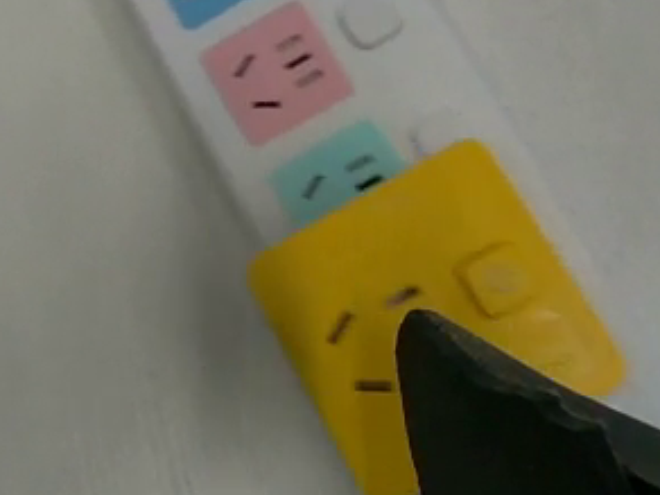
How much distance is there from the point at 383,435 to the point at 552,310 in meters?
0.04

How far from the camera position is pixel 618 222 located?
278 millimetres

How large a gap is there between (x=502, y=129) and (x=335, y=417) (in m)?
0.11

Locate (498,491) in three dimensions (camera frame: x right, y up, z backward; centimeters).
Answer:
(1.9, -2.9, -10.9)

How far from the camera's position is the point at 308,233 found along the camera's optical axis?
0.19 metres

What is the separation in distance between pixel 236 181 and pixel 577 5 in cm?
12.1

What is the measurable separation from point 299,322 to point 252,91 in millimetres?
92

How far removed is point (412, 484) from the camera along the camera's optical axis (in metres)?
0.18

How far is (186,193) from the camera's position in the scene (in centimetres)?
28.6

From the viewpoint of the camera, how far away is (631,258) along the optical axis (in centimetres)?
27.7

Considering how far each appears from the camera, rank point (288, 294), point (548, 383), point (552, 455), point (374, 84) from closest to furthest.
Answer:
point (552, 455) → point (548, 383) → point (288, 294) → point (374, 84)

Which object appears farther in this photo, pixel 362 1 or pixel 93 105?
pixel 93 105

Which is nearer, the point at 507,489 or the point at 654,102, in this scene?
the point at 507,489

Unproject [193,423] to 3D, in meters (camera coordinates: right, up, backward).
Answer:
(-0.043, -0.055, -0.276)

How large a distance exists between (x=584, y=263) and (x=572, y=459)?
193 mm

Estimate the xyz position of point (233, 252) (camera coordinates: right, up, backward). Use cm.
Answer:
(-3.1, -0.1, -28.3)

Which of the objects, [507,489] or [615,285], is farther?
[615,285]

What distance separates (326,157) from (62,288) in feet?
0.33

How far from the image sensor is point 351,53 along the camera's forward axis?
258 mm

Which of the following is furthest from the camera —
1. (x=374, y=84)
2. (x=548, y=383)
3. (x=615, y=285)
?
(x=615, y=285)

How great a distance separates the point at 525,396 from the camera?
10.8cm

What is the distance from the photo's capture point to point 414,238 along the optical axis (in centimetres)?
19.0

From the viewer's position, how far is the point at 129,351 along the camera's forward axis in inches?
11.02
